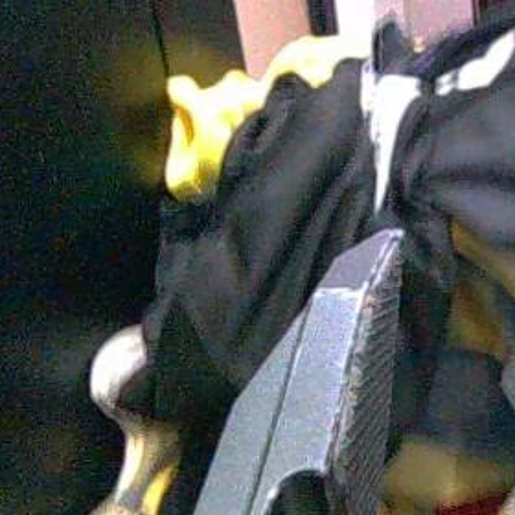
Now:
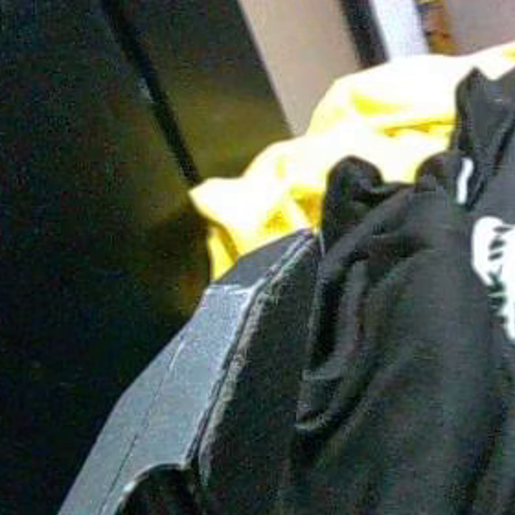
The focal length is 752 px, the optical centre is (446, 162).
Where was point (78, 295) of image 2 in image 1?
[76, 127]
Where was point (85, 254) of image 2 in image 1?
[87, 103]
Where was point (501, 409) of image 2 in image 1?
[344, 160]
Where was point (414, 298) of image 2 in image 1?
[309, 113]
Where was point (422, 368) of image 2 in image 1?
[304, 139]
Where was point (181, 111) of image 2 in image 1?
[171, 37]
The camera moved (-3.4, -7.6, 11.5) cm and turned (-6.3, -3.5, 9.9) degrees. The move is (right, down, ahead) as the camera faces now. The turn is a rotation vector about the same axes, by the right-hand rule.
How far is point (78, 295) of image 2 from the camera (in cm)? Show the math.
Match in image 1: (76, 127)
Lens distortion: small
With the camera's turn undone = (76, 127) rotated by (6.3, 3.5, -9.9) degrees = (122, 105)
Shift in y = 105 - 295 = -190 px
Pixels from centre = 105 - 162 = -57 px
Depth = (focal length * move down - pixels from centre * move ahead) / shift = (752 * (-7.6) - (-57) * 11.5) / (-190) = (-5715.2 - (-655.5)) / (-190) = -5059.7 / (-190) = 26.6 cm
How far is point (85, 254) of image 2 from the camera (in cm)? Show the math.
Match in image 1: (87, 103)
Lens distortion: small
With the camera's turn undone = (87, 103) rotated by (6.3, 3.5, -9.9) degrees = (127, 80)
Shift in y = 80 - 254 = -174 px
Pixels from centre = 80 - 162 = -82 px
Depth = (focal length * move down - pixels from centre * move ahead) / shift = (752 * (-7.6) - (-82) * 11.5) / (-174) = (-5715.2 - (-943)) / (-174) = -4772.2 / (-174) = 27.4 cm
